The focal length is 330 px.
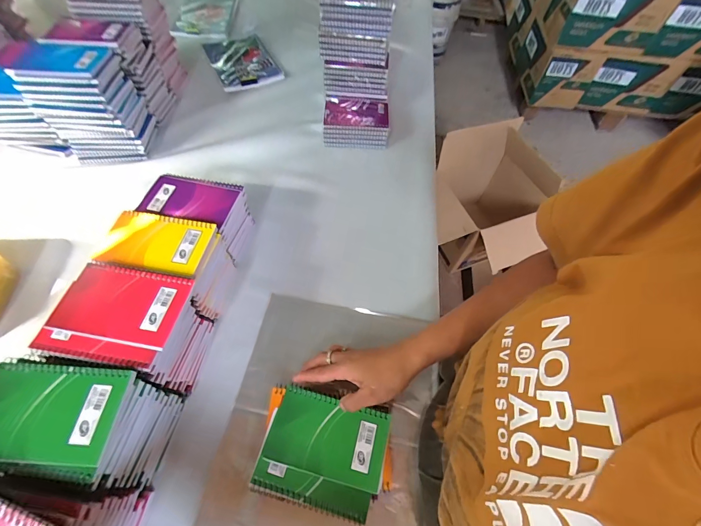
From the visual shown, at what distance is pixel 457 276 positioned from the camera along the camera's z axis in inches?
50.80

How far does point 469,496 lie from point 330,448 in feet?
0.598

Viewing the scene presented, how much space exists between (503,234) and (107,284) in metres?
0.997

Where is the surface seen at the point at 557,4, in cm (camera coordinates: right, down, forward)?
(102.3, -127.6, 163.3)

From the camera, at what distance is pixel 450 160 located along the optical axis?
1.169 m

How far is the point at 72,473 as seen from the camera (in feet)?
0.940

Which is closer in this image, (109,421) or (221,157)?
(109,421)

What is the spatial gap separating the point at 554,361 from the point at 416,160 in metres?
0.545

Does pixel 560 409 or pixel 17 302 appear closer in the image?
pixel 560 409

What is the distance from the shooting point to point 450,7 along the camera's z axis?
2206 millimetres

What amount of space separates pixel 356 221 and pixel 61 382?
44.6 cm

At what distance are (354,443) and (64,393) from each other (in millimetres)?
296

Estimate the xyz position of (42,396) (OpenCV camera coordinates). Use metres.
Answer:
(-0.292, 0.126, 0.313)

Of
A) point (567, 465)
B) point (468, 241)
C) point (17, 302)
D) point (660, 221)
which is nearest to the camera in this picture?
point (567, 465)

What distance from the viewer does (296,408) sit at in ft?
1.303

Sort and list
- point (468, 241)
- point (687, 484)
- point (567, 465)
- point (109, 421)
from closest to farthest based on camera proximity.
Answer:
point (687, 484)
point (567, 465)
point (109, 421)
point (468, 241)

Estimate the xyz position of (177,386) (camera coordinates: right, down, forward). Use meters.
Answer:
(-0.212, 0.151, 0.405)

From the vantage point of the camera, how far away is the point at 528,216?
1018 mm

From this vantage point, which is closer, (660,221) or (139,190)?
(660,221)

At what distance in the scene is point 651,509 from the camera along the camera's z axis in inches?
5.42

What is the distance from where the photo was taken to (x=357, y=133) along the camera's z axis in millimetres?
667

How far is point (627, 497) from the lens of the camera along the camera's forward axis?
0.471 feet

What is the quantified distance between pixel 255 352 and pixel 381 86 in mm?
577
